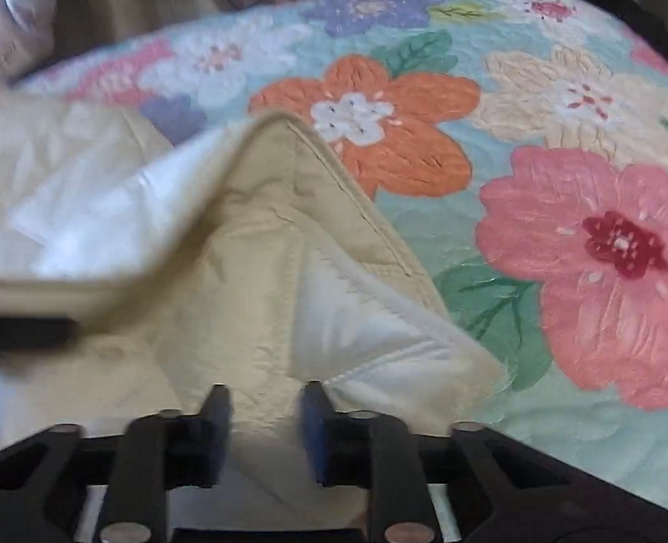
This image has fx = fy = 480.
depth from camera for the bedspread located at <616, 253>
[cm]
18.9
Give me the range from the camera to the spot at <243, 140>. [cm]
16.5
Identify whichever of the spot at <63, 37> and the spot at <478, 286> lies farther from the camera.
spot at <63, 37>
